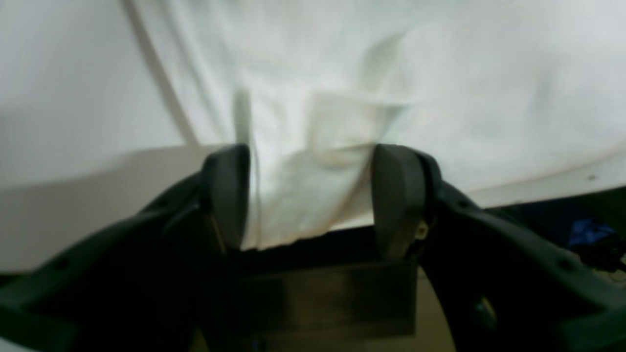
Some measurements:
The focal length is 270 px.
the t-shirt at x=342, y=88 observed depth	10.9 cm
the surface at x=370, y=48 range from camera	10.4 cm
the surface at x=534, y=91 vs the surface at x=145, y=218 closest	the surface at x=145, y=218
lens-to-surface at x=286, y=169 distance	11.1 cm
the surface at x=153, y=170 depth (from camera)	12.2 cm
